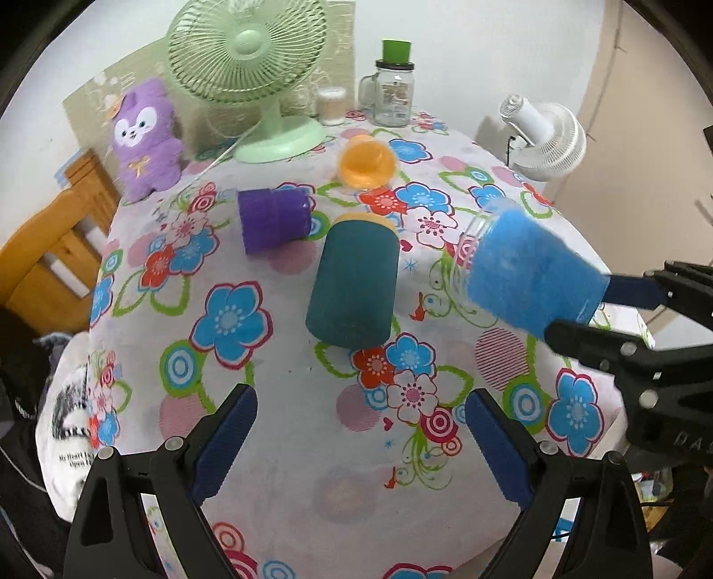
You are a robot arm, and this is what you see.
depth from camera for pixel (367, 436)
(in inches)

7.6

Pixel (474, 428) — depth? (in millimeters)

102

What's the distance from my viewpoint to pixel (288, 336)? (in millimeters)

235

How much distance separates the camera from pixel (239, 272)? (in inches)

10.7

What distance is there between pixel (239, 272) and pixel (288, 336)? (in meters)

0.098

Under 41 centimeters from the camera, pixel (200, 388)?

Yes.

